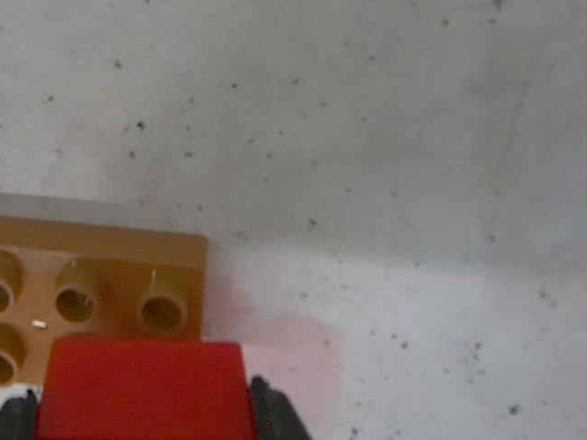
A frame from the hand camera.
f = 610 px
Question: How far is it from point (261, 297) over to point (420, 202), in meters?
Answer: Somewhere around 0.035 m.

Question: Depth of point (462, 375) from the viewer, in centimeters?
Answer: Its depth is about 14.5 cm.

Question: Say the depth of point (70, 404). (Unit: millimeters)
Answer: 91 mm from the camera.

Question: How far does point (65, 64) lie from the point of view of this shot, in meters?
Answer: About 0.103 m from the camera.

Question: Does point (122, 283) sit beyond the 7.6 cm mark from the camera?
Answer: Yes

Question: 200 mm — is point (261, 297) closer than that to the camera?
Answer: Yes

